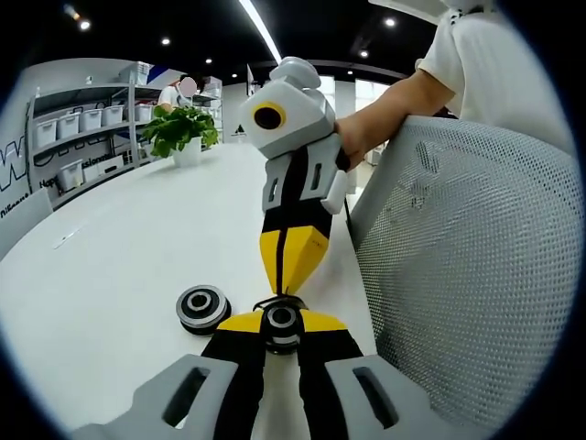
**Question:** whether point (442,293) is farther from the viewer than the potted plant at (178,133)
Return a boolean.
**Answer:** false

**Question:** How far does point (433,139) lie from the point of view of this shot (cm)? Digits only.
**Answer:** 16.6

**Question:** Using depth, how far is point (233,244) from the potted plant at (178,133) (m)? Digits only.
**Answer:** 0.704

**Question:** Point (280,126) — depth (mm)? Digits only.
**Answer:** 149

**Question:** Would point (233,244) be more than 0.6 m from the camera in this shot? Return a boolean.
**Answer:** false

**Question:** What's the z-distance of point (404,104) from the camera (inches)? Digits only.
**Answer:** 8.3

